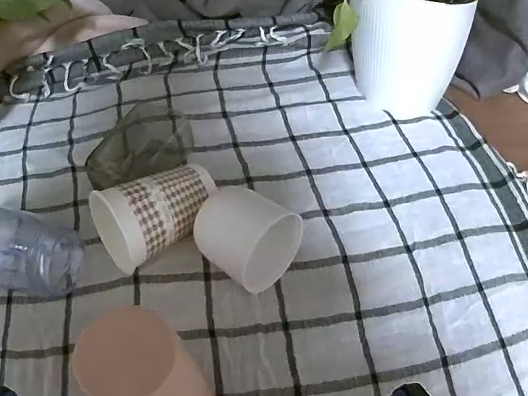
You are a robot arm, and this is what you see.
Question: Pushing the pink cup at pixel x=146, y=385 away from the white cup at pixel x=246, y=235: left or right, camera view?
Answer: Left

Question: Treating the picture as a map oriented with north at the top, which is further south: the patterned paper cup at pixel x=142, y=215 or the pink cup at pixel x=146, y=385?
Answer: The pink cup

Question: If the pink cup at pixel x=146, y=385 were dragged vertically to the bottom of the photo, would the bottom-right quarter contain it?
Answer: No

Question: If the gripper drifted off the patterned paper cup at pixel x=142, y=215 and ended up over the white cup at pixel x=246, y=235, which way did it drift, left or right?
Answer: Right

